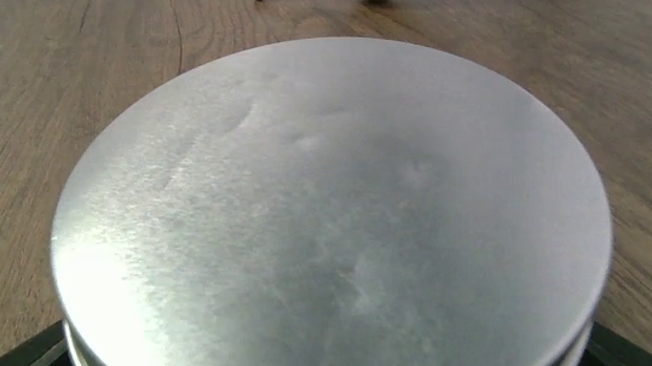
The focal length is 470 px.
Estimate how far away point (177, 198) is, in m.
0.068
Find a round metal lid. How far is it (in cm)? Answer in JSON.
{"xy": [327, 238], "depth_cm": 6.1}
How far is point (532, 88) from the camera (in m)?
0.233
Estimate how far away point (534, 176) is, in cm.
6.8
